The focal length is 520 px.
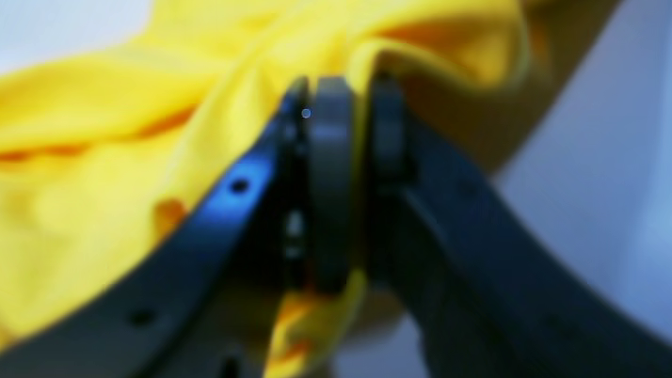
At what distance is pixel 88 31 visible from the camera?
287 millimetres

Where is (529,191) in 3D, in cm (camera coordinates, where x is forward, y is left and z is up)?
(17.0, -6.4, 0.0)

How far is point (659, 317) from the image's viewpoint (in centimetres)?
14.9

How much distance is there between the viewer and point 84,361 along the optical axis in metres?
0.055

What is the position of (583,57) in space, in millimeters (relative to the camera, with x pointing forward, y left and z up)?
(176, -87, 46)

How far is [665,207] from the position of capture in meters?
0.156

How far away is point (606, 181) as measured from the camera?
0.536ft

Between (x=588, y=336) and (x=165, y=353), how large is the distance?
0.045 meters

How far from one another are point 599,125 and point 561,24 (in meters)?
0.038

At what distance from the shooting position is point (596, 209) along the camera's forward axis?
0.163m

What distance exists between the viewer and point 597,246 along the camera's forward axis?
16.0cm

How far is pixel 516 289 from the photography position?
62 millimetres

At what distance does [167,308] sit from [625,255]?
143 mm

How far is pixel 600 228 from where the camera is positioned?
161mm

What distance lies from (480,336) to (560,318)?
0.010 metres

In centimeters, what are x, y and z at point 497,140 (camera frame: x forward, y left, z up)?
(17.3, -5.5, 1.7)
